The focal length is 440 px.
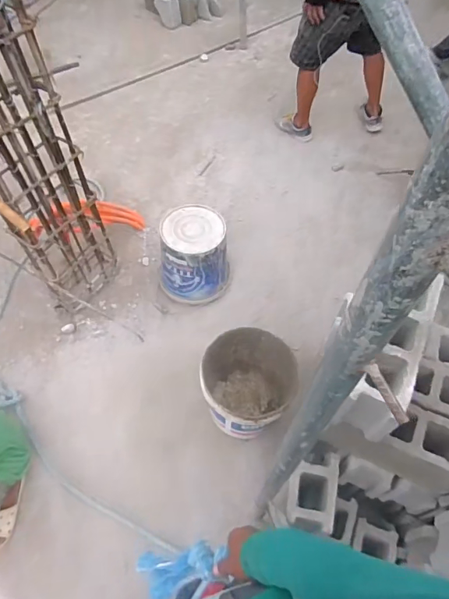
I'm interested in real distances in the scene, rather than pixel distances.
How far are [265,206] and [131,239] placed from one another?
687 millimetres

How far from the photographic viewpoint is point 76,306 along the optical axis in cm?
183.5

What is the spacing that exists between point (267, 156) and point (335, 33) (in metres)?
0.652

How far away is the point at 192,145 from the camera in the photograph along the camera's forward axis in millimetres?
2437

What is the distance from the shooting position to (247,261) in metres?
2.001

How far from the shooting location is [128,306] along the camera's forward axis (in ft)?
6.196

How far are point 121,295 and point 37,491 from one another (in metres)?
0.816

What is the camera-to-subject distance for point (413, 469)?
1.109 metres

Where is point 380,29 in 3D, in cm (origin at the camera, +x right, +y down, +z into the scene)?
(22.0, -38.0, 61.9)

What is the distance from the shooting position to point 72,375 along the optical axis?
1.720 meters

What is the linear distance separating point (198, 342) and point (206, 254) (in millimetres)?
373

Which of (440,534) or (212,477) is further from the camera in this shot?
(212,477)

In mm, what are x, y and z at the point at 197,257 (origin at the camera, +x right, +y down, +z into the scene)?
(-101, -156, 1648)

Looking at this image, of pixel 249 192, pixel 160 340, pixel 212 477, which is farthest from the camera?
pixel 249 192

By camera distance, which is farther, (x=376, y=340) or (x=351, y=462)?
(x=351, y=462)

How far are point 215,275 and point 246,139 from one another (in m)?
1.065

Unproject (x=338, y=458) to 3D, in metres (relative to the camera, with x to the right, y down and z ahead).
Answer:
(0.317, 0.442, 1.221)

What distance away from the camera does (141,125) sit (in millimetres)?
2588

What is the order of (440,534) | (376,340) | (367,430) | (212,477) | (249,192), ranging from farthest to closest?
1. (249,192)
2. (212,477)
3. (440,534)
4. (367,430)
5. (376,340)

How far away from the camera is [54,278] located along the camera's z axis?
5.480 ft

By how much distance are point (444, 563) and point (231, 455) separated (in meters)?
0.749

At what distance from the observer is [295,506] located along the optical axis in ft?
3.747

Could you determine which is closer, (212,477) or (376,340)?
(376,340)
